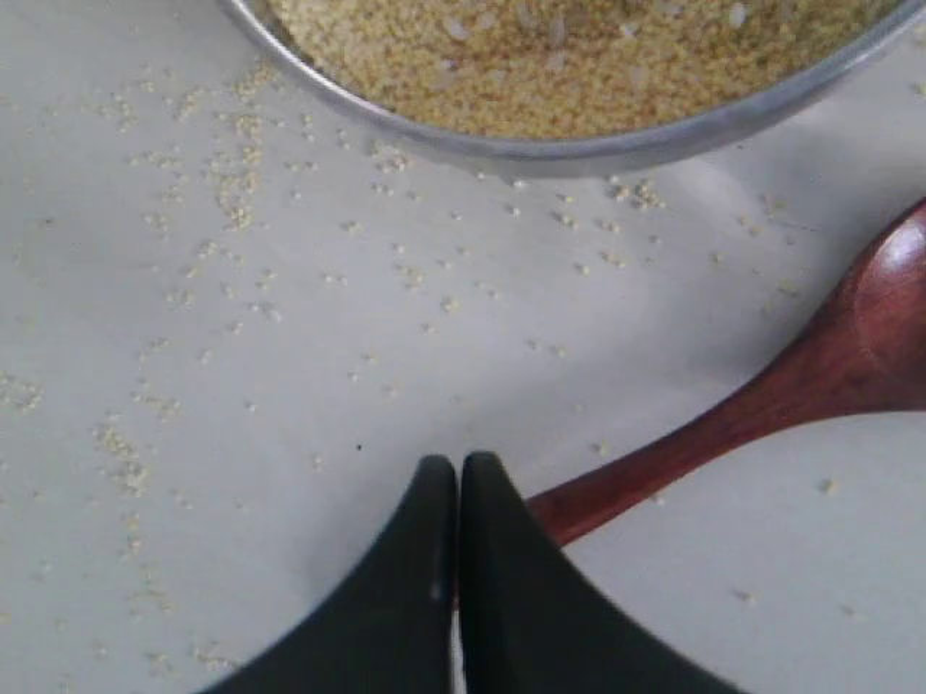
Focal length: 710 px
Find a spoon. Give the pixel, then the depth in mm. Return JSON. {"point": [810, 376], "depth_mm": 147}
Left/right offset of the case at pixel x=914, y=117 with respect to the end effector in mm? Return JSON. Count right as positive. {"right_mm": null}
